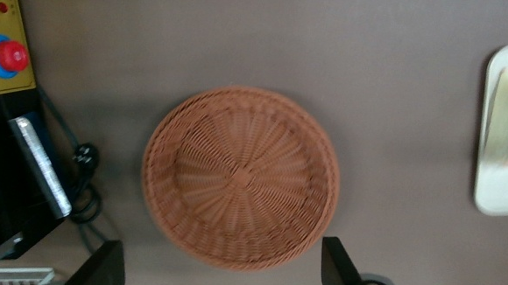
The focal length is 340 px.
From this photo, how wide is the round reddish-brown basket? Roughly 11.3 in.
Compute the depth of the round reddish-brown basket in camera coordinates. It's 21.2 in away.
